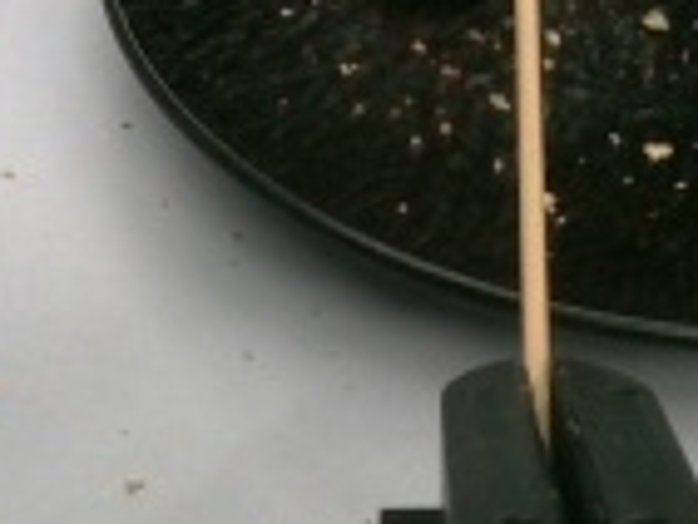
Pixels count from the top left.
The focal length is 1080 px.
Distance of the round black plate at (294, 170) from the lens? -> 16.9 cm.
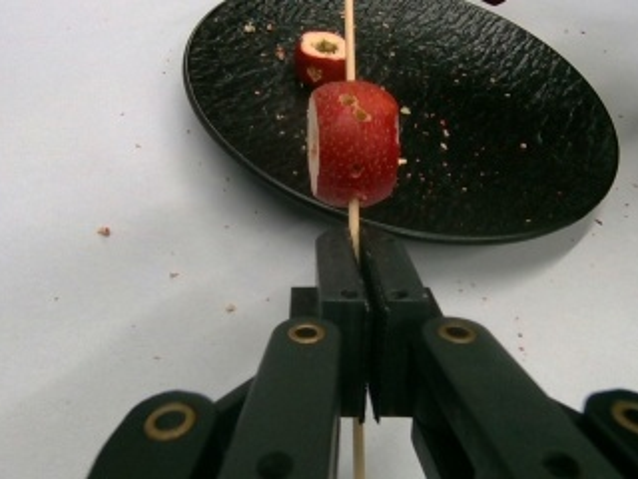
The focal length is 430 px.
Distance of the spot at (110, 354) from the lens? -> 13.1 cm.
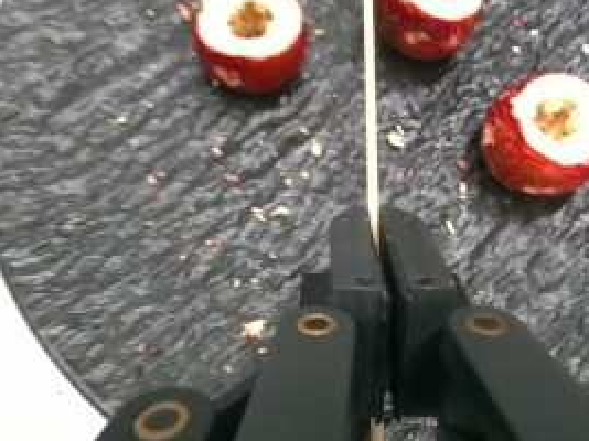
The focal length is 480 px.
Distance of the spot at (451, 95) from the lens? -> 13.5 cm.
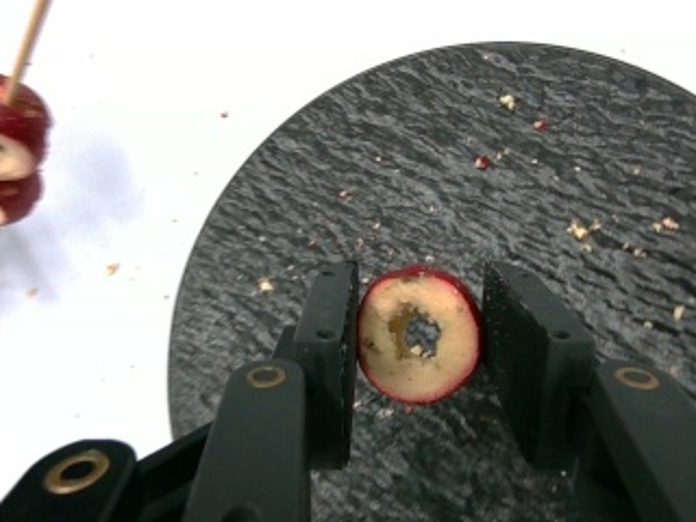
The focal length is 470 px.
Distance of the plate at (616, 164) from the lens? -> 14.6 cm.
